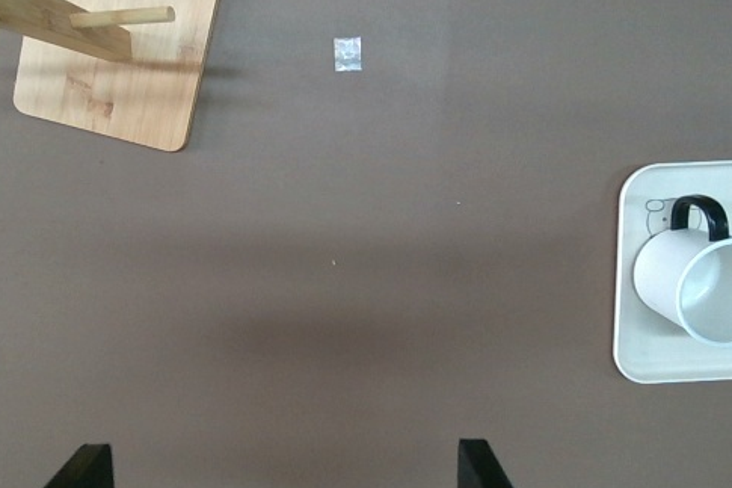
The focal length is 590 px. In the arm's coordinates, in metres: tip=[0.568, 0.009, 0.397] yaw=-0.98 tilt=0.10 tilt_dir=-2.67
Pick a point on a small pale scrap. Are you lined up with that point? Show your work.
Small pale scrap: at (346, 46)
Going straight down, the gripper lands at: (320, 218)
Error right in the picture ≈ 0.027 m
Error up in the picture ≈ 0.159 m
Picture right, in the arm's axes = (cos(yaw), sin(yaw)) = (cos(-0.98), sin(-0.98)) = (0.557, -0.830)
Picture up, in the arm's axes = (-sin(yaw), cos(yaw)) = (0.830, 0.557)
Move = error right × picture right + error up × picture up = 0.027 × (0.557, -0.830) + 0.159 × (0.830, 0.557) = (0.147, 0.066) m
Target = tip + move = (0.568, 0.009) + (0.147, 0.066) = (0.715, 0.075) m
Distance to move = √(0.147² + 0.066²) = 0.161 m
Lined up (within 0.02 m)? 0.161 ≥ 0.02, so no
